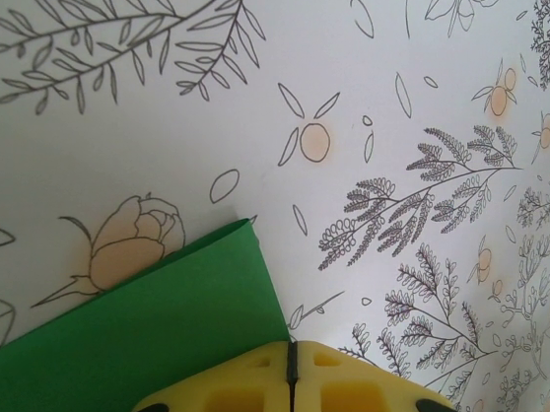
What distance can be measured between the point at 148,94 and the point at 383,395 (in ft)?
0.216

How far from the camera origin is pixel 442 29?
114mm

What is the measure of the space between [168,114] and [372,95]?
0.055 meters

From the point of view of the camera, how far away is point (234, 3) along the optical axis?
7.6 cm

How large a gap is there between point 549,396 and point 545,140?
0.155m

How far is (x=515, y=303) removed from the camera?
17.1cm

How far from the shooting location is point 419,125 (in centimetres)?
11.4

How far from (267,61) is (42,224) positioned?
5.3 centimetres

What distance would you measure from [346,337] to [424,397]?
0.149 ft

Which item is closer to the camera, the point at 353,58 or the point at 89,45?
the point at 89,45

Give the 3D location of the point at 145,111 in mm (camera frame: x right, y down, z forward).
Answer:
(-23, -17, 68)

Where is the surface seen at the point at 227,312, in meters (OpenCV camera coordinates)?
(-0.010, 0.023, 0.080)

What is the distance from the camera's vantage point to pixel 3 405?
2.37 inches

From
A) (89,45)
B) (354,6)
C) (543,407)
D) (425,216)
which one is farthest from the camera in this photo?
(543,407)

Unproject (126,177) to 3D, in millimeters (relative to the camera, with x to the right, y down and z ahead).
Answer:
(-26, -5, 68)

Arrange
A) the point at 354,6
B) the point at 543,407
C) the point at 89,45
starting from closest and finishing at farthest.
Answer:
the point at 89,45, the point at 354,6, the point at 543,407

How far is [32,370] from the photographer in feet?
0.202

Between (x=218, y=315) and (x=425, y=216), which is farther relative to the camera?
(x=425, y=216)

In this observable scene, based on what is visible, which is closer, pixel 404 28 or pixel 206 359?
pixel 206 359

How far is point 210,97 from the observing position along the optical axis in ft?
0.246

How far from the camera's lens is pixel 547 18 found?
15.4 centimetres

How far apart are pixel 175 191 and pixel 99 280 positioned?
0.068 ft

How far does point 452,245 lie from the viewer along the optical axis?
0.133 meters
